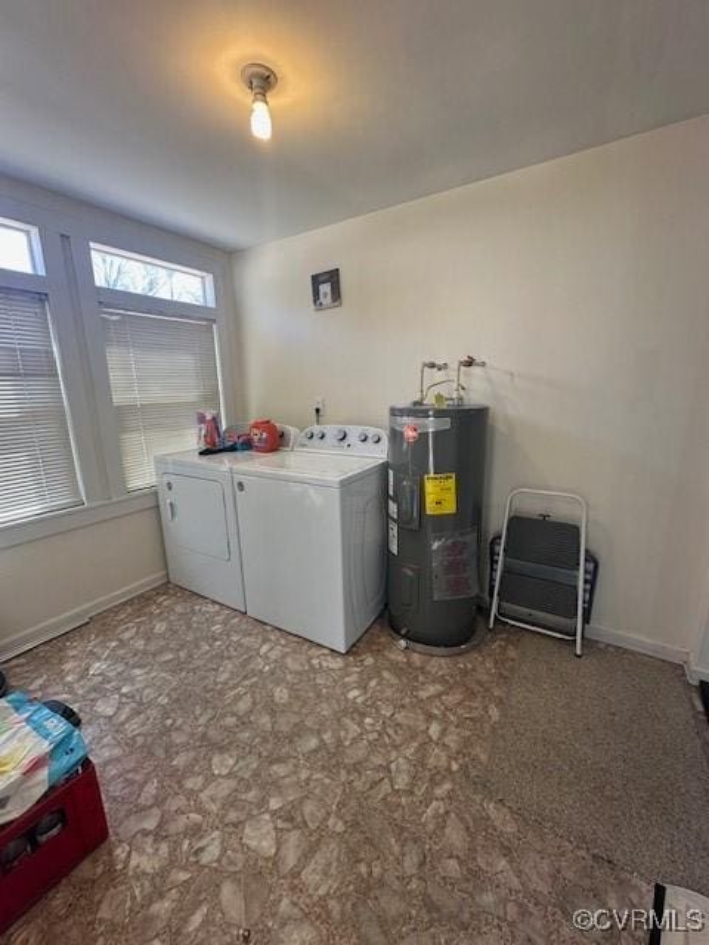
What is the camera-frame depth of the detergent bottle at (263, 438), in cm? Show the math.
Edge pixels: (264, 419), (264, 453)
Real size across the line of sight ~ 24.3 cm
Apparent size = 453 - 419 = 34 px
Focal length ~ 380 px
Distance from the camera = focal length * real size / apparent size = 380 * 24.3 / 34 = 271.6 cm
